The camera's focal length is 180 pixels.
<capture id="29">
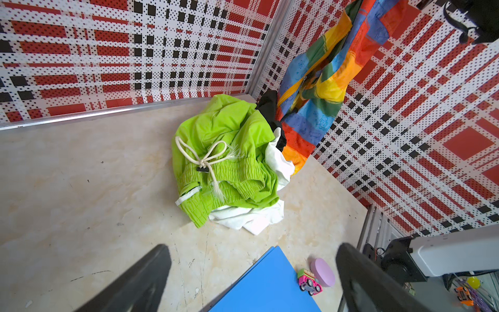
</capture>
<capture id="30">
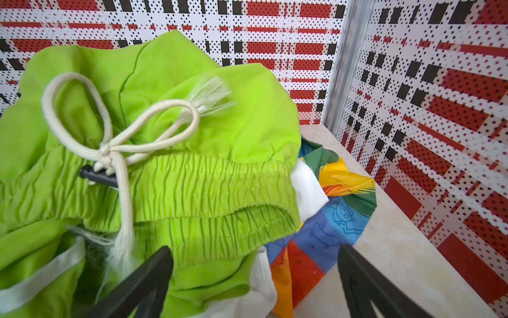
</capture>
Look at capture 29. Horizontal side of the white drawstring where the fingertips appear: right
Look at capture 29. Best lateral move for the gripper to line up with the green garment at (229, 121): left.
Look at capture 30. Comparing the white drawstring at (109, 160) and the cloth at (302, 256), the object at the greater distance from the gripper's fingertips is the cloth.
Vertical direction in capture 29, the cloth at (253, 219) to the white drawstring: up.
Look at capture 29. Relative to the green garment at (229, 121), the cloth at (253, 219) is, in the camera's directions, 6.1 centimetres right, 22.9 centimetres down and 0.2 centimetres forward.
